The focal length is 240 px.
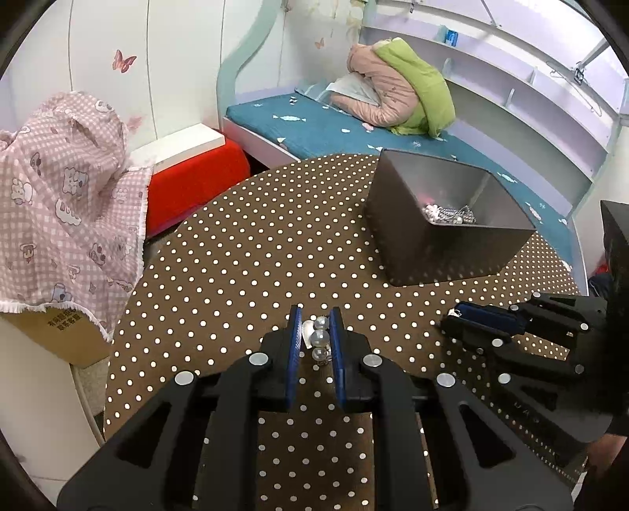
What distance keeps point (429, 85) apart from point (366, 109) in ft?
1.273

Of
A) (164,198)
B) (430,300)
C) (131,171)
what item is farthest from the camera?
(164,198)

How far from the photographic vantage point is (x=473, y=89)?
100.5 centimetres

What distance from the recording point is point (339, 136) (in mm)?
989

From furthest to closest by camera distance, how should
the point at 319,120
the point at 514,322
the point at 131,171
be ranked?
the point at 319,120 → the point at 131,171 → the point at 514,322

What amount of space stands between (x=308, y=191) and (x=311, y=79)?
159.9 cm

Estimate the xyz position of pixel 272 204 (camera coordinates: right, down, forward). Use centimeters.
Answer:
(-4.0, -4.6, 22.5)

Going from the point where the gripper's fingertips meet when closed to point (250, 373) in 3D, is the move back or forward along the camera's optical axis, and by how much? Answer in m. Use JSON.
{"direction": "back", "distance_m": 0.062}

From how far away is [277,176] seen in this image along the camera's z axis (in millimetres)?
256

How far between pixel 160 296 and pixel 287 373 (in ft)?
0.426

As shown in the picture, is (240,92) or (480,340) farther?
(240,92)

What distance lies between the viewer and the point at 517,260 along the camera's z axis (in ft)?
0.718

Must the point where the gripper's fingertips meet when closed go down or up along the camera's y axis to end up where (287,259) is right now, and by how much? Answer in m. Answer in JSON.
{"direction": "up", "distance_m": 0.030}

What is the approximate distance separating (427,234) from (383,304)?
62 millimetres

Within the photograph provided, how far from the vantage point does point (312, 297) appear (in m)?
0.168

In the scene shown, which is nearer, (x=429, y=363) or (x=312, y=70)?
(x=429, y=363)

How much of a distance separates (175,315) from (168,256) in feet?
0.184

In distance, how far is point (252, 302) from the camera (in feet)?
0.525

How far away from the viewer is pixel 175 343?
131mm

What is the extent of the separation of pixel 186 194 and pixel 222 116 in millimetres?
538

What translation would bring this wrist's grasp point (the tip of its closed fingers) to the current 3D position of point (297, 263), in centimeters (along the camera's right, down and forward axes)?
(-1.3, -2.7, 5.4)

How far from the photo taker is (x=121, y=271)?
537 mm

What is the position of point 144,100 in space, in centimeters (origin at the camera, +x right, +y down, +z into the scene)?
(-82.6, -74.2, 76.7)

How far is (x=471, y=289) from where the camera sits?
0.609 feet

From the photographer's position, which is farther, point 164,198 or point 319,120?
point 319,120

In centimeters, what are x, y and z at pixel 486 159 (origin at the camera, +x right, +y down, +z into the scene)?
(109.9, -60.2, 117.4)

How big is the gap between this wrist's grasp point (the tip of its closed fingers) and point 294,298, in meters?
0.038
